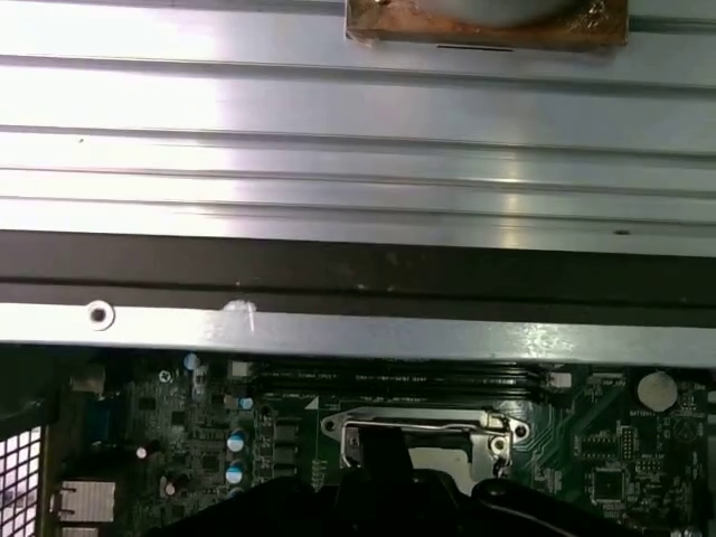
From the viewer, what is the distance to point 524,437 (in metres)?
0.219

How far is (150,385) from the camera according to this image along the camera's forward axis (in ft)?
0.713

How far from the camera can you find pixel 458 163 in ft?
0.834

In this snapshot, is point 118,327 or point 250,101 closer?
point 118,327

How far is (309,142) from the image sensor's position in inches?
9.91

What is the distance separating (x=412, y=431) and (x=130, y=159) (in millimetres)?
211

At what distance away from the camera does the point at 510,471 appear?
0.214 meters

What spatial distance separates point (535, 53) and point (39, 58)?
28.2 centimetres

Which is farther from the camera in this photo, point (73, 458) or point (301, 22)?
point (301, 22)

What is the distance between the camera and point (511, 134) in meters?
0.252

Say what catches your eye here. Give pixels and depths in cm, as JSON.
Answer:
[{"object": "case wall", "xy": [358, 336], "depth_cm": 7.1}, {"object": "socket", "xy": [431, 435], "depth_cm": 21.3}]

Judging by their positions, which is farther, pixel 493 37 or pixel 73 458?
pixel 493 37

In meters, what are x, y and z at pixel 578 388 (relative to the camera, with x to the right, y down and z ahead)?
(0.112, 0.058, 0.221)

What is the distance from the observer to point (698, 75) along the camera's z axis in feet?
0.831

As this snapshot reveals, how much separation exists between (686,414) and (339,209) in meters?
0.209

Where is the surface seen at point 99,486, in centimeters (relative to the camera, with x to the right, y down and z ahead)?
(-10.9, 9.0, 18.6)

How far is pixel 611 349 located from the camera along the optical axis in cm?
7.2

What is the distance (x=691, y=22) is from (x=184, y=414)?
1.155 ft
